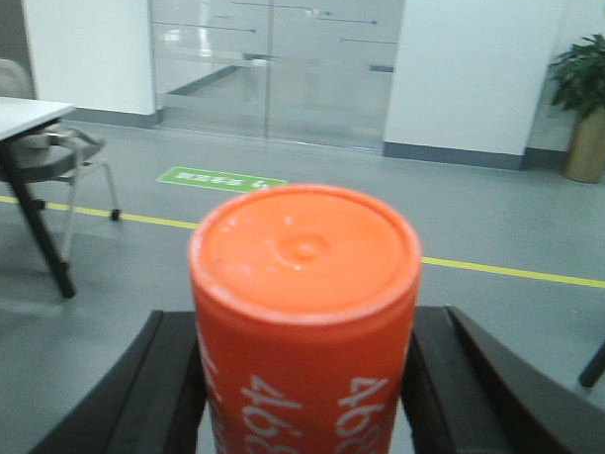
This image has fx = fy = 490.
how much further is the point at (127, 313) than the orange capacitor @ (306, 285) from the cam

~1.69 m

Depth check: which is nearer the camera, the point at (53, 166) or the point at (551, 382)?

the point at (551, 382)

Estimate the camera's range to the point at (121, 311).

~1.78 m

